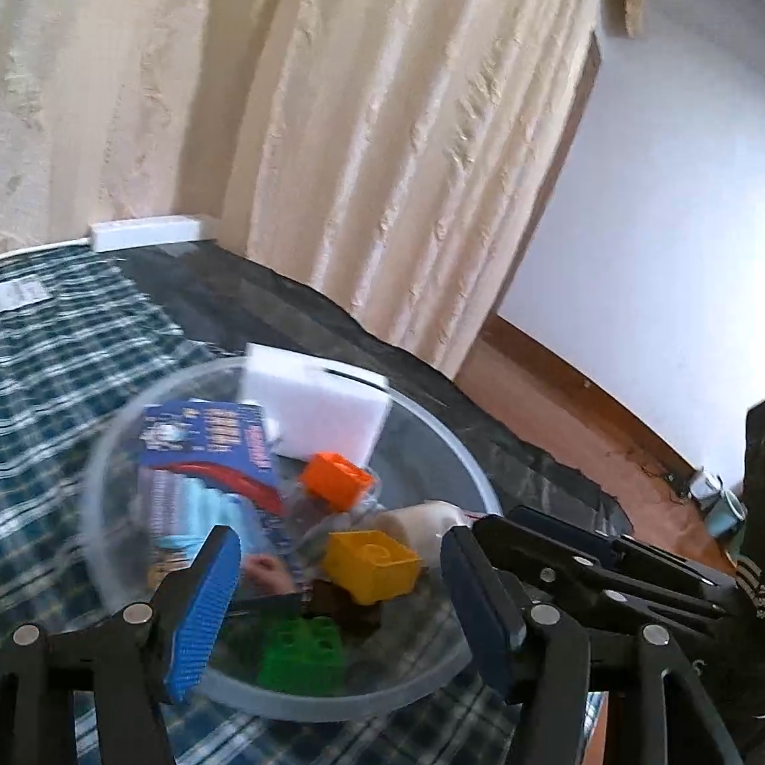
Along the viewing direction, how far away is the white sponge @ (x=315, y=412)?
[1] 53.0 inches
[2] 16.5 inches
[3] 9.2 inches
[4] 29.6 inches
[3] 9.2 inches
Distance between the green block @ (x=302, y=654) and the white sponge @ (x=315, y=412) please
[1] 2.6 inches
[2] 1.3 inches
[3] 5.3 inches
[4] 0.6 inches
[3] 5.3 inches
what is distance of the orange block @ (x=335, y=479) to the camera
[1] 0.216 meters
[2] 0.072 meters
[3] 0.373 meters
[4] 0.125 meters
[1] 0.216 meters
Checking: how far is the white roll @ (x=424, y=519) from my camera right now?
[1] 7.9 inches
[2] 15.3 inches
[1] 7.9 inches
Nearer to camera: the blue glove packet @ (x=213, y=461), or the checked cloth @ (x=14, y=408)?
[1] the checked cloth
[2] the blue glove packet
[2] the blue glove packet
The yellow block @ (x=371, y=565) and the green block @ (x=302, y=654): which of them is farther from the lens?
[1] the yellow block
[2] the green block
[1] the yellow block
